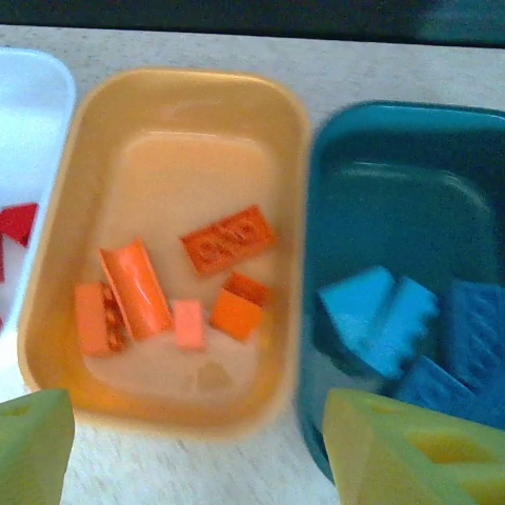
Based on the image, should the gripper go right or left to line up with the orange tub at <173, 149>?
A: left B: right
A

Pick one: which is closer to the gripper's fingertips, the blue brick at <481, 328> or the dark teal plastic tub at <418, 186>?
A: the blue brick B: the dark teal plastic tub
A

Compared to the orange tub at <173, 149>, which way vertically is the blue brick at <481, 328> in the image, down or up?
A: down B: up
A

